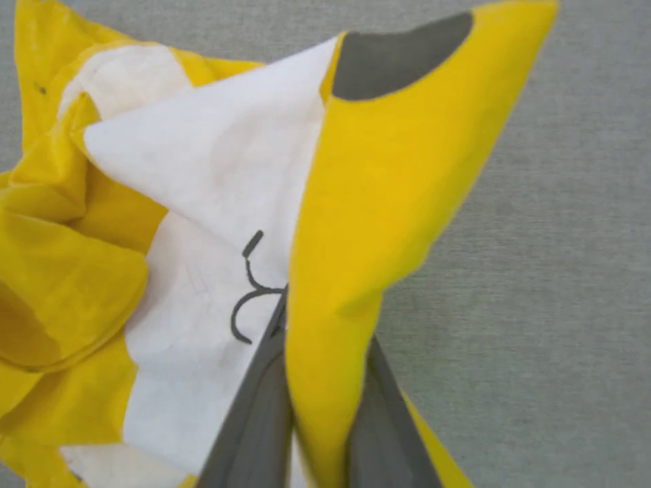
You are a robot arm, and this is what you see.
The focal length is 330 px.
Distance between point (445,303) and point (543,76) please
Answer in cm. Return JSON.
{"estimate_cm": 10.9}
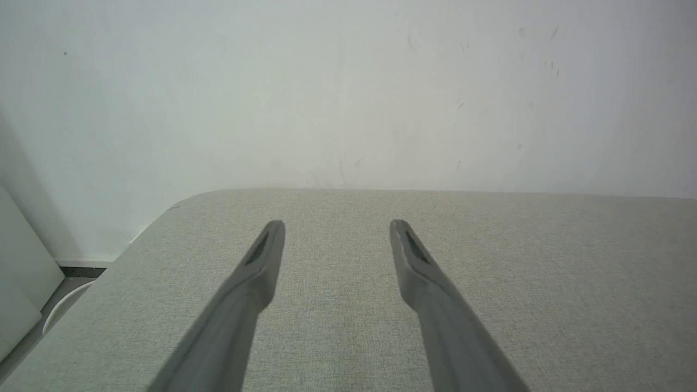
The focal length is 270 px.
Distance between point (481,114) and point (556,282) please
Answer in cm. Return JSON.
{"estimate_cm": 38.1}
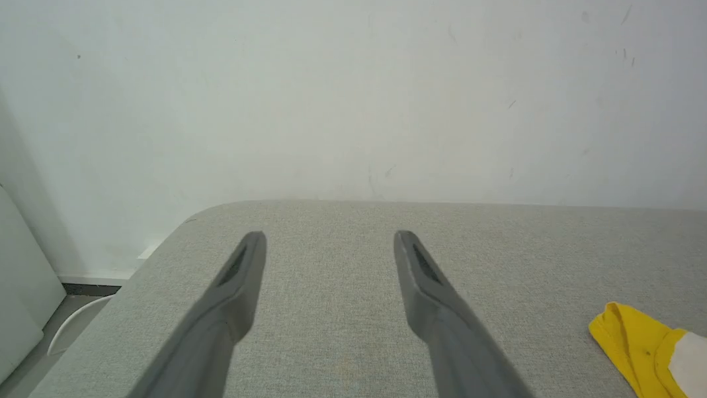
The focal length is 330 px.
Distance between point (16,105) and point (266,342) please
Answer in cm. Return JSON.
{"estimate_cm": 73.3}
